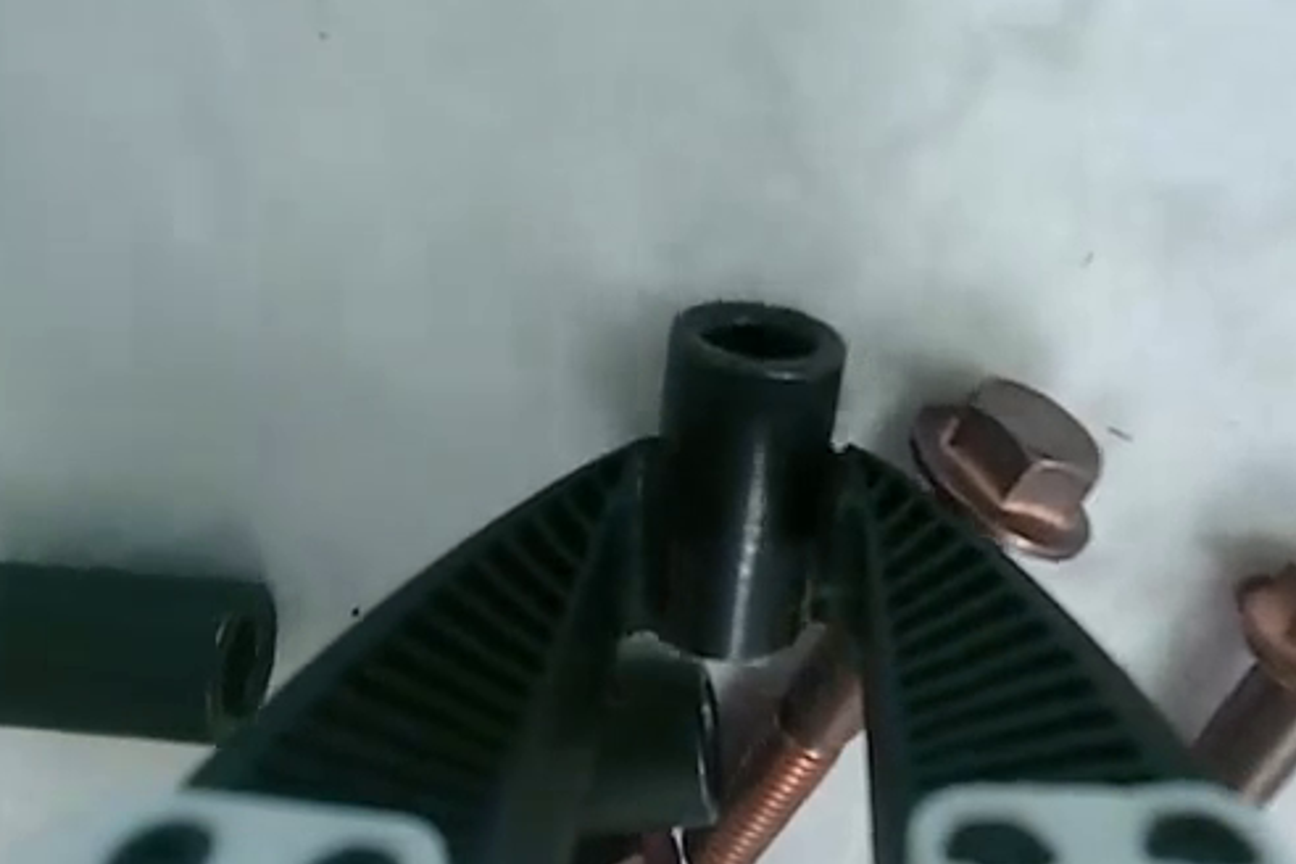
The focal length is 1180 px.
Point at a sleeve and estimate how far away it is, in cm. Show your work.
Position in the image: (754, 404)
Endpoints: (710, 658), (764, 304)
Size in the image = sqrt((764 - 710)^2 + (658 - 304)^2) = 358 px
Real size ≈ 3.6 cm
Distance = focal length * real size / size in the image = 1180 * 3.6 / 358 = 11.9 cm
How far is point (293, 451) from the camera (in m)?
0.128
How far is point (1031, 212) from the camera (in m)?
0.114
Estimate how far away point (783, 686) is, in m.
0.138
